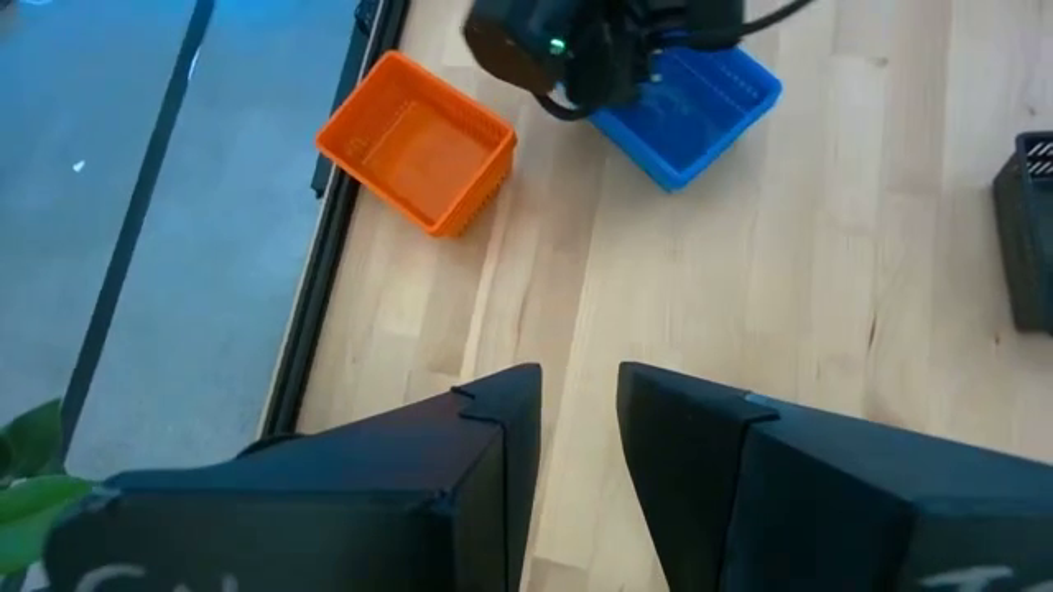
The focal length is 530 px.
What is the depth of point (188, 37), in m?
1.744
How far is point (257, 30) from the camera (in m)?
1.713
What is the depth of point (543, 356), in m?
0.475
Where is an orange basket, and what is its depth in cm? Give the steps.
Location: (412, 137)
Edge pixels: (353, 93), (493, 197)
Size in pixels = sqrt((493 - 353)**2 + (197 - 93)**2) = 174 px
True size ~ 15.9 cm
Depth = focal length * true size / size in pixels = 530 * 15.9 / 174 = 48.4 cm
